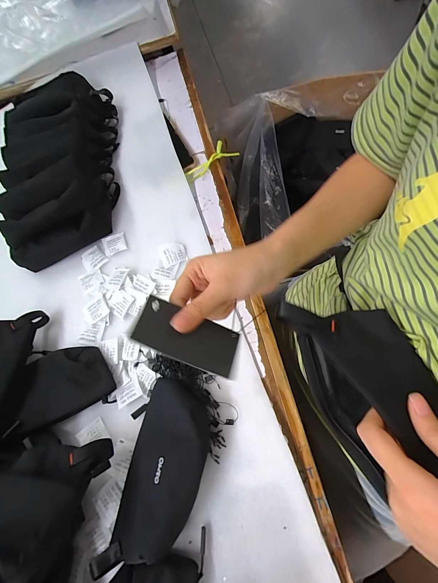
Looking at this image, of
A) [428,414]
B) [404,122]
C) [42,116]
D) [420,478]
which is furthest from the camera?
[42,116]

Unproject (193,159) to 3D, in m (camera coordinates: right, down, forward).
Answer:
(-0.047, -0.250, 0.531)

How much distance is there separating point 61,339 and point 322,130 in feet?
2.991

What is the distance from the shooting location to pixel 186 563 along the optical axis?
306 millimetres

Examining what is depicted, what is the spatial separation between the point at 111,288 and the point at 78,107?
14.31 inches

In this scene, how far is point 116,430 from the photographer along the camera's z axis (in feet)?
1.263

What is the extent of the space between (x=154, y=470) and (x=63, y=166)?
0.477 meters

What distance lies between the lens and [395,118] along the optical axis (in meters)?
0.265

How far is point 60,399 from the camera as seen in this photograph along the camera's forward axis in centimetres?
38.6

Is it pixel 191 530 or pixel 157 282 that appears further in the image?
pixel 157 282

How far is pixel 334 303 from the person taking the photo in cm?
35.6

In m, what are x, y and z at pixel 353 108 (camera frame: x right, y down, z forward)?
(0.392, -0.532, 0.815)

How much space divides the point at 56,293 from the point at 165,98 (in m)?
0.465

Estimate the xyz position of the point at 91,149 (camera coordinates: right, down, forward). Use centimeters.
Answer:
(-23.0, -25.6, 50.5)

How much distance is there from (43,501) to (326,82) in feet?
3.521

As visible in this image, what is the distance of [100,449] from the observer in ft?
1.103

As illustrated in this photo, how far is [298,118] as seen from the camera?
2.821 feet

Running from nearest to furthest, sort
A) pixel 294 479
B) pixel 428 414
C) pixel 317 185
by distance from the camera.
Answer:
1. pixel 428 414
2. pixel 294 479
3. pixel 317 185

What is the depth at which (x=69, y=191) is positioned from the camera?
0.448 m

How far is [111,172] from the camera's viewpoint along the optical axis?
0.526 metres

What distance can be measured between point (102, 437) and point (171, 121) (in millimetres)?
585

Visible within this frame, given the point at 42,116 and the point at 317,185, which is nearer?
the point at 42,116

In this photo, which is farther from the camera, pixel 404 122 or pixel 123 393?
pixel 123 393
